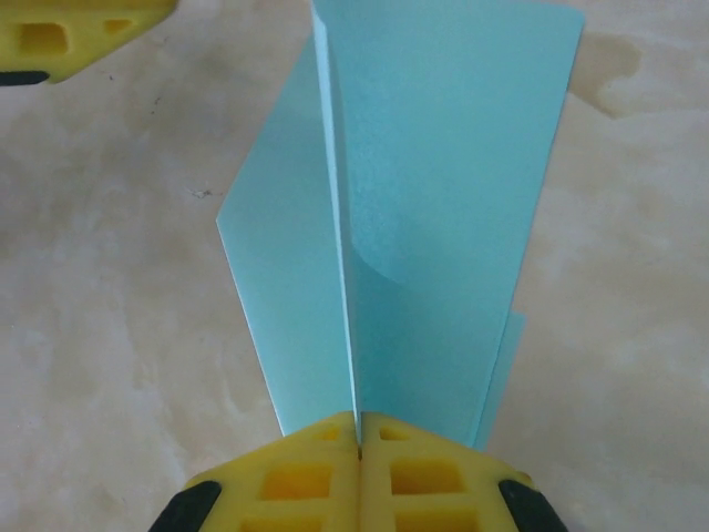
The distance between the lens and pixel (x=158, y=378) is 0.133 m.
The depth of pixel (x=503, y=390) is 0.105 m.
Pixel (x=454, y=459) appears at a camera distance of 0.070 m.
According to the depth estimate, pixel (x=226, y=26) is 0.188 m from the camera.
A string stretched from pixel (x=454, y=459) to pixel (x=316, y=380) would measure 0.056 m.
